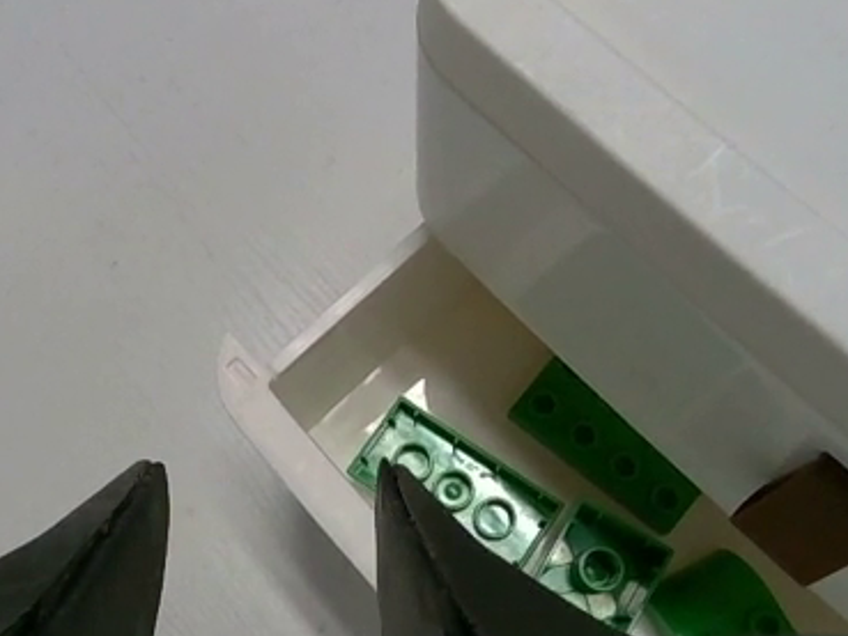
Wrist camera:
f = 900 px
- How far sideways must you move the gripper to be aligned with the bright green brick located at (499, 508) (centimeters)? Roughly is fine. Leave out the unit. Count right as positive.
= +7
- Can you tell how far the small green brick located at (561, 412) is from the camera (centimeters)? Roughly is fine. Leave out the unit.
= 30
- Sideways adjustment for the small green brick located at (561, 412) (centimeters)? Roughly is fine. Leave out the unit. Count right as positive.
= +9
